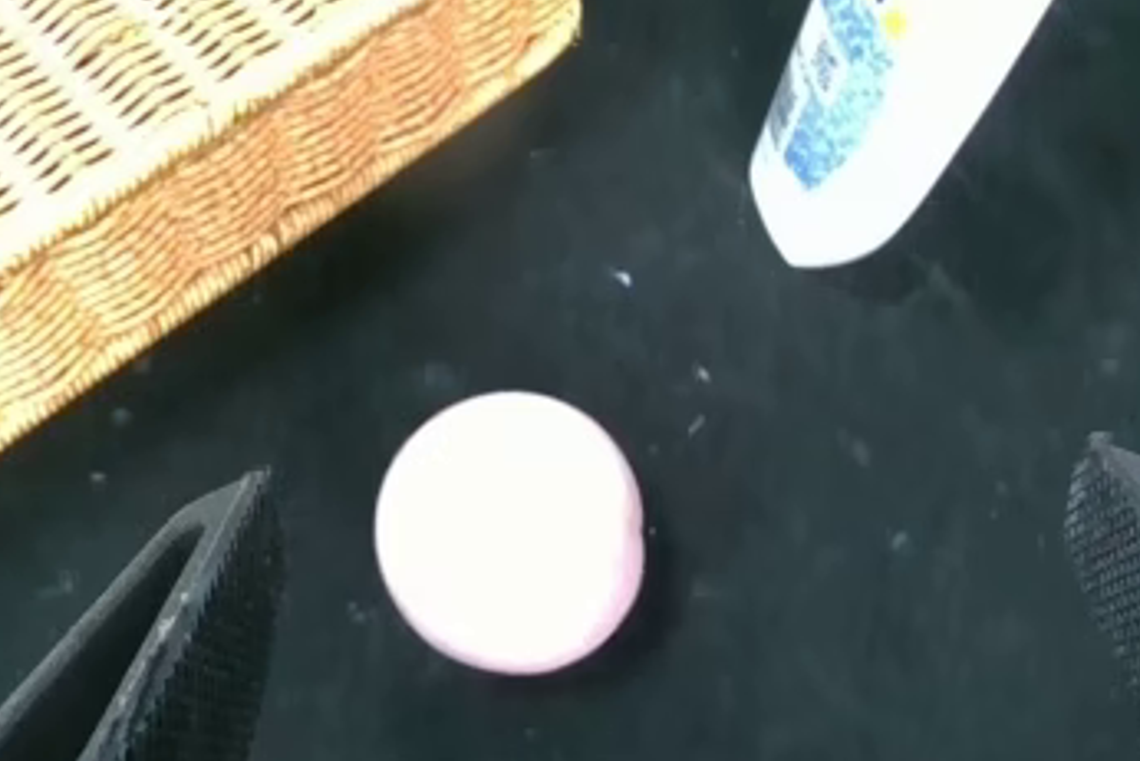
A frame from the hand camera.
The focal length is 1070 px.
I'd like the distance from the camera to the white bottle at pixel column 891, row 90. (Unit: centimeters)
24.6 centimeters
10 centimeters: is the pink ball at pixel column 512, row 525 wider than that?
no
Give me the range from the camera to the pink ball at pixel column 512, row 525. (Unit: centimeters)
25.2 centimeters
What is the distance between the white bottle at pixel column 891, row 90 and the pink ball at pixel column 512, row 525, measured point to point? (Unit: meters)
0.134 meters
